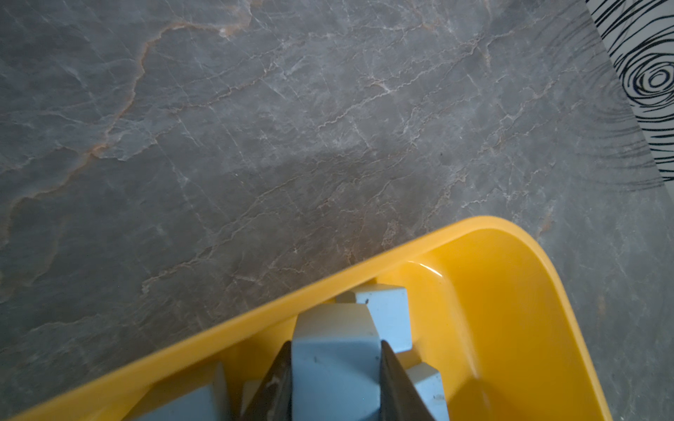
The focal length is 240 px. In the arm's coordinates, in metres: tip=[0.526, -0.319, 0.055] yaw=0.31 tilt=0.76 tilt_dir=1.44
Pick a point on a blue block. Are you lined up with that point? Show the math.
Blue block: at (334, 363)
Spot straight below the gripper: (335, 345)
Error right in the picture: about -0.006 m
Error up in the picture: about 0.000 m
Picture right, in the arm's axes = (cos(yaw), sin(yaw)) = (cos(0.31), sin(0.31)) = (0.952, 0.305)
Picture up, in the arm's axes = (-sin(yaw), cos(yaw)) = (-0.305, 0.952)
Move = error right * picture right + error up * picture up = -0.006 * (0.952, 0.305) + 0.000 * (-0.305, 0.952) = (-0.006, -0.002) m
Goal = tip + move = (0.526, -0.319) + (-0.006, -0.002) = (0.520, -0.321) m
Distance to move = sqrt((-0.006)^2 + (-0.002)^2) = 0.006 m
Lined up (within 0.02 m)? 0.006 < 0.02, so yes
